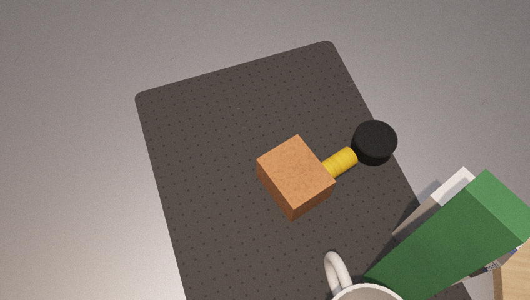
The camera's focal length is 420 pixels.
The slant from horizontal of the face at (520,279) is 0 deg.
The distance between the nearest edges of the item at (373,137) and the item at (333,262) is 4.8 inches.
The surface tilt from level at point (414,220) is 90 deg.
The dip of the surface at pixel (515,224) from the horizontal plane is 15 deg.
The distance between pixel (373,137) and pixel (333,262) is 6.4 inches.
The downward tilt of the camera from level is 64 deg.
